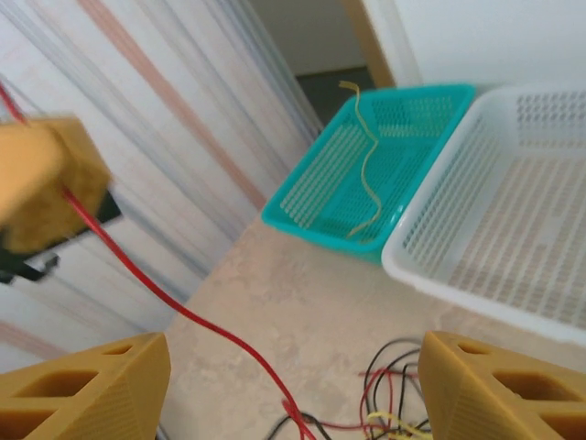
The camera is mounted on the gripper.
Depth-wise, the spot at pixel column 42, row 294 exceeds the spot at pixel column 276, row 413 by 15.9 cm.
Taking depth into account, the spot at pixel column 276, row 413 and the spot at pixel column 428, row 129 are 55.5 cm apart.
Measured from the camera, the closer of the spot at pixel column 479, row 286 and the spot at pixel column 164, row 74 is the spot at pixel column 479, row 286.
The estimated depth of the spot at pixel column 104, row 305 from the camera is 73.6 cm.
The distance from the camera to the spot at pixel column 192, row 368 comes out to 64.5 cm.
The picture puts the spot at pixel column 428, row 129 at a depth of 68.4 cm.
